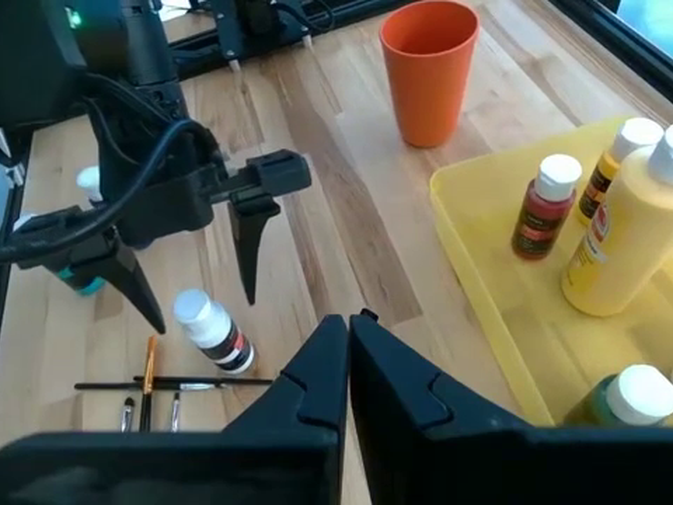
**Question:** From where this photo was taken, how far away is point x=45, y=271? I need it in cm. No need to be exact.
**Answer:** roughly 48 centimeters

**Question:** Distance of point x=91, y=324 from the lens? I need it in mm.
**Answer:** roughly 429 millimeters

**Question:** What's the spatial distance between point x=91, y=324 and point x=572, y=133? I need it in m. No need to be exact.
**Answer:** roughly 0.47 meters

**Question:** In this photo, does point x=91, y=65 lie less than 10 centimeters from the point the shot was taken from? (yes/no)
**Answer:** no

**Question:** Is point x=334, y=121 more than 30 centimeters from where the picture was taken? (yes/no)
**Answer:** yes

